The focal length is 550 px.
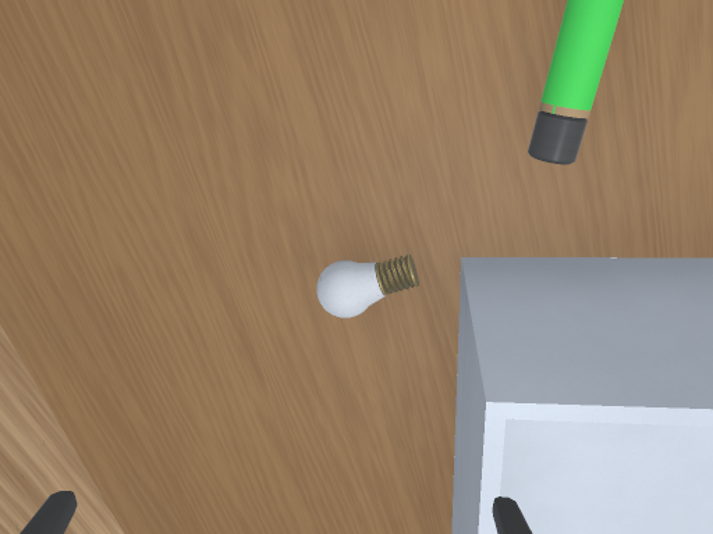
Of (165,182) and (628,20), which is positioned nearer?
(628,20)

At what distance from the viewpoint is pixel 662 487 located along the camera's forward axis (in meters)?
0.217

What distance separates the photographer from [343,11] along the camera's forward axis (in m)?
0.165

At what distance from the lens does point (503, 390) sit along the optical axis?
12.0cm

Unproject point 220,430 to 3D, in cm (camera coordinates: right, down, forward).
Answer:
(-5.8, 7.0, 23.4)

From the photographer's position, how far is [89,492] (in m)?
0.258

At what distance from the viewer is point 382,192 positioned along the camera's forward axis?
0.185 m

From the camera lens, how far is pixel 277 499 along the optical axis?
246 mm

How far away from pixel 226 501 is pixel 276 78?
18.6 centimetres

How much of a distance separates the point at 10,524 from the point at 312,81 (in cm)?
26.5

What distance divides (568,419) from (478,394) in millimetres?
23

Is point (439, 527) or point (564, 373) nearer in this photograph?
point (564, 373)

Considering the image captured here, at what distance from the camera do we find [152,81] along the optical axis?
0.587 ft

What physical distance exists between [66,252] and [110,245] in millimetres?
19

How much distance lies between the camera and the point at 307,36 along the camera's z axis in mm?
169

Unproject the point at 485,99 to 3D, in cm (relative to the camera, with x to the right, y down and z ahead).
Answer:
(4.0, -5.2, 17.0)

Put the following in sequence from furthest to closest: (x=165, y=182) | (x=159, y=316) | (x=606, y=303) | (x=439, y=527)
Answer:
(x=439, y=527) → (x=159, y=316) → (x=165, y=182) → (x=606, y=303)
